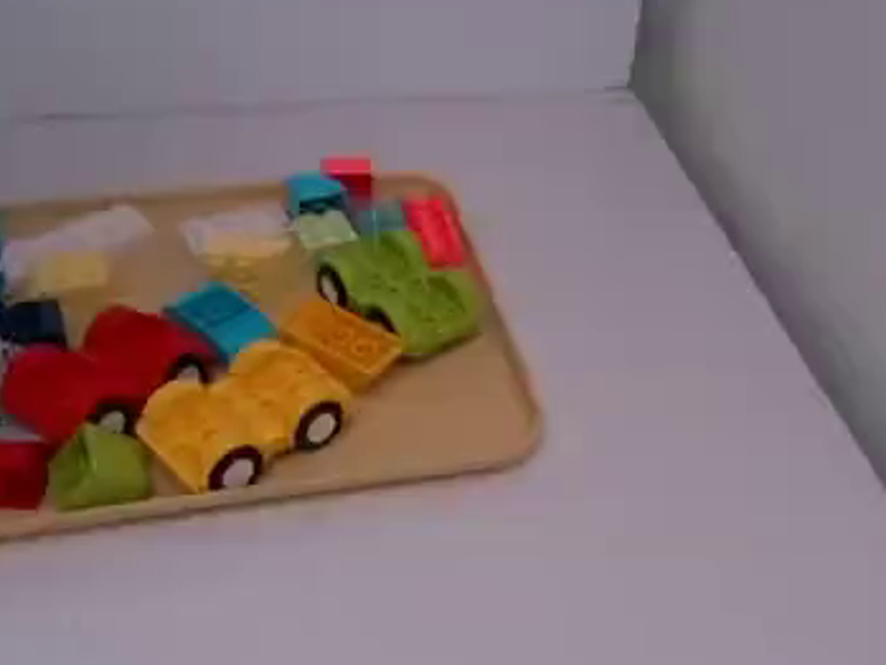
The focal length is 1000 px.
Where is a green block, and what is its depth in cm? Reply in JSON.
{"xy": [100, 468], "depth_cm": 45.0}
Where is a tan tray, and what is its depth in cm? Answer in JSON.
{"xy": [455, 414], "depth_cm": 52.7}
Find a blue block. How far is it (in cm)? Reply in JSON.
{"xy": [217, 313], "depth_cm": 53.8}
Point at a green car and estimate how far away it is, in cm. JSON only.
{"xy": [382, 277], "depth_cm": 56.6}
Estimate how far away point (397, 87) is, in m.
0.764
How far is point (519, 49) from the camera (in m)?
0.764
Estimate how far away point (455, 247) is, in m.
0.613
